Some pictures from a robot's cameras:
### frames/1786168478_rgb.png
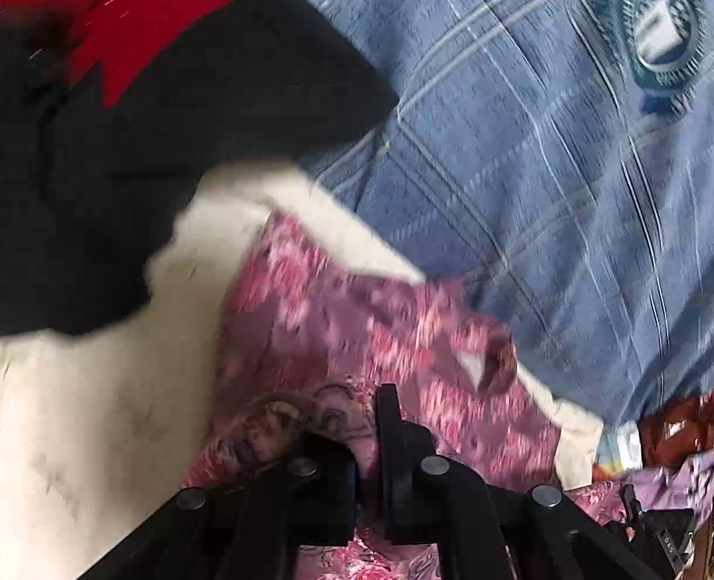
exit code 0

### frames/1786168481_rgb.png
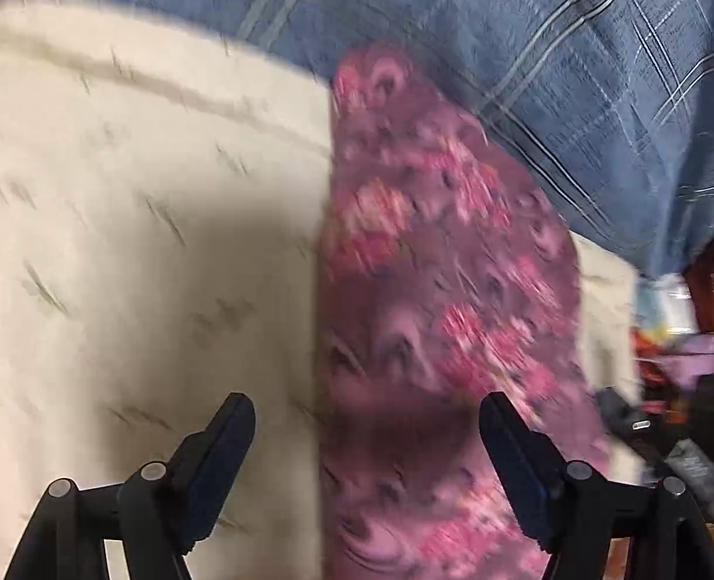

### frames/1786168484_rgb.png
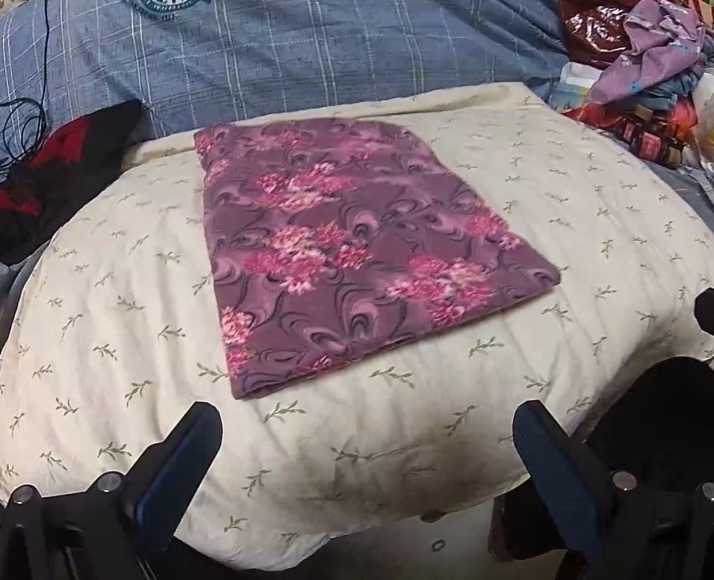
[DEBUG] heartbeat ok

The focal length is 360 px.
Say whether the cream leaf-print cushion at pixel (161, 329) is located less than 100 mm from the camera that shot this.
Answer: Nope.
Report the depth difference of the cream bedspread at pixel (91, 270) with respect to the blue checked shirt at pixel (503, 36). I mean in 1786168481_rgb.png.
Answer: Around -85 mm.
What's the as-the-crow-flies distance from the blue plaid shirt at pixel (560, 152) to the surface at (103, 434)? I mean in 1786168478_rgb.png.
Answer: Around 320 mm.
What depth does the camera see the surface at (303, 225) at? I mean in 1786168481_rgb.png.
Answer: Around 180 mm.
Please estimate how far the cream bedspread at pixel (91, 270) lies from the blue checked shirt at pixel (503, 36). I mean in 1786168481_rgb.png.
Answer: Around 284 mm.
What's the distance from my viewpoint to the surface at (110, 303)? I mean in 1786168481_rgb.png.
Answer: Around 116 mm.
